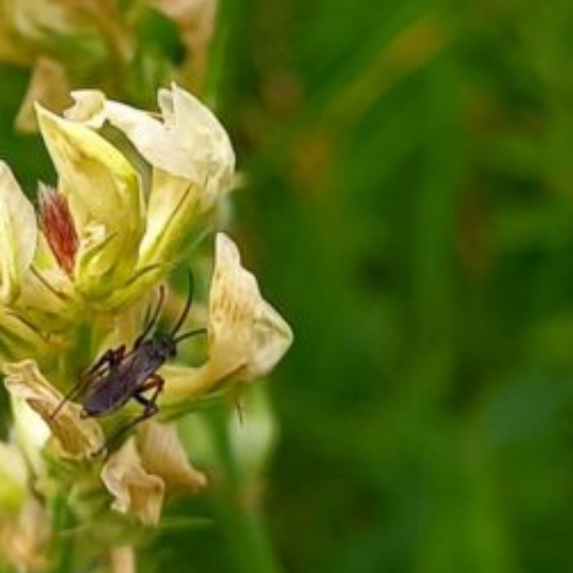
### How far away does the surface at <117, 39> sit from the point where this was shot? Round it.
17cm

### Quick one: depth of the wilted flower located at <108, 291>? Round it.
15cm

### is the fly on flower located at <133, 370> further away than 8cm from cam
yes

